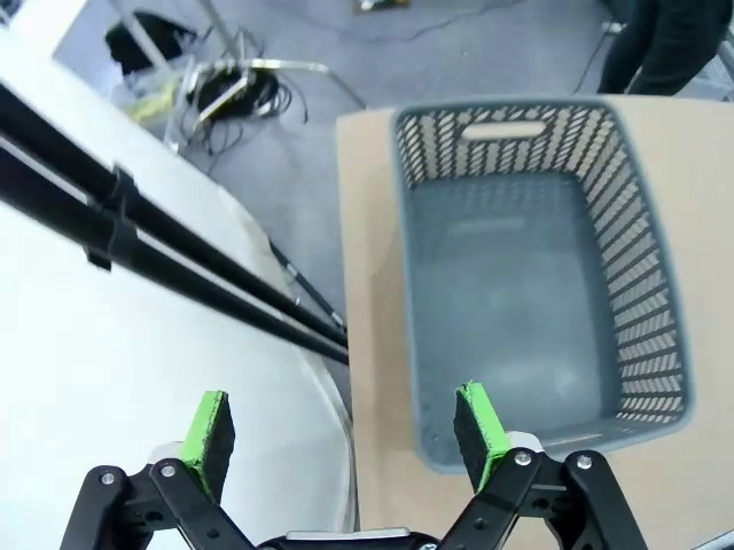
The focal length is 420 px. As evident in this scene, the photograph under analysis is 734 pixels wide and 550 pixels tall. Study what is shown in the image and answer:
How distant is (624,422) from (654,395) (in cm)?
3.7

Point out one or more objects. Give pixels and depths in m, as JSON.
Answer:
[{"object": "grey basket", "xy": [642, 264], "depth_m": 0.317}]

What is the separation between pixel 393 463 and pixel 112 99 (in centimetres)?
225.5

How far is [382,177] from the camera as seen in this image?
47.6 centimetres

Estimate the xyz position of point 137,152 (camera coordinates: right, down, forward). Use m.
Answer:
(-0.606, -0.326, 0.949)

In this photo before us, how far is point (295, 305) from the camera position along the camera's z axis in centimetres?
56.6

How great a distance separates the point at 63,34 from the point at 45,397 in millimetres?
1089

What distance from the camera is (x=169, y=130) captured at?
1548mm

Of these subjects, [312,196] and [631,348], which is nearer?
[631,348]

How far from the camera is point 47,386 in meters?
0.338

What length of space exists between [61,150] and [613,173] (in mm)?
448

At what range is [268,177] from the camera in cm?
155.5

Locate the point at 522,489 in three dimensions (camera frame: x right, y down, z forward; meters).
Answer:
(0.035, 0.049, 0.082)

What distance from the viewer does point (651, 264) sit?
0.300 m

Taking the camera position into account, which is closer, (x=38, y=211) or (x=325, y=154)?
(x=38, y=211)

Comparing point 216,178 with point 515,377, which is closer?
point 515,377

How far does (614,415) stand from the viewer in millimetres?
353

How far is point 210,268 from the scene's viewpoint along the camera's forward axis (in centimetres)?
36.0
